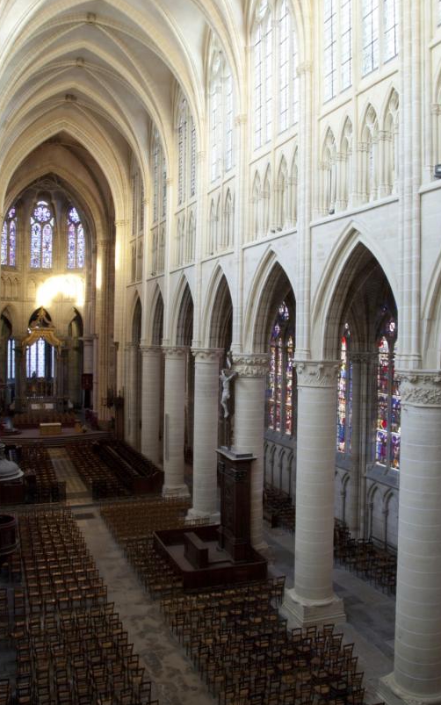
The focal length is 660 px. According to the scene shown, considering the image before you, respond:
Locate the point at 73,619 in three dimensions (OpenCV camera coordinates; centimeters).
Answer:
(-350, 634, 1590)

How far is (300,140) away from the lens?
17251mm

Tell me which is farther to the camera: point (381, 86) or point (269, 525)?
point (269, 525)

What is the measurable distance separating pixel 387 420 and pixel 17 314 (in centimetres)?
4007

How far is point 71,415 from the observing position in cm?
5088

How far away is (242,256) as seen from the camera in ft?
72.0

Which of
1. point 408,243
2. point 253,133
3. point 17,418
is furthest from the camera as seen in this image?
point 17,418

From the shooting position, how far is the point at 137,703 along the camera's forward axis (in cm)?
1200

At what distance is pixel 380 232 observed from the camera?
14076 mm

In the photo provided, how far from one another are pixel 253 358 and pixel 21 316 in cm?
3815

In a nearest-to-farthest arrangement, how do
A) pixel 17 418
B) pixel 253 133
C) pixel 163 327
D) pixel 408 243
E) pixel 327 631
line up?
pixel 408 243
pixel 327 631
pixel 253 133
pixel 163 327
pixel 17 418

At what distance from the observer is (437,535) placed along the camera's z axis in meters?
12.7

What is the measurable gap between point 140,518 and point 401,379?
600 inches

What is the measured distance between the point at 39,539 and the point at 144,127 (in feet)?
72.8

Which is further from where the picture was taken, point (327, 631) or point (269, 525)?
point (269, 525)

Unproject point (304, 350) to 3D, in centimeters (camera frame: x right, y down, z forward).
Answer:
(218, -5, 1714)

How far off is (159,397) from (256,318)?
50.8ft

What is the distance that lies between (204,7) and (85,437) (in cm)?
2962

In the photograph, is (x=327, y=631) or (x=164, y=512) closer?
(x=327, y=631)

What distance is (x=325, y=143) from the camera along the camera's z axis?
16.8 m

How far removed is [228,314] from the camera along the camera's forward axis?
32.0 metres

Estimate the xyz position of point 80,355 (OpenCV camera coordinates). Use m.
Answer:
(-12.12, 0.21, 57.22)

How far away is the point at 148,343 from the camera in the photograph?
117 feet
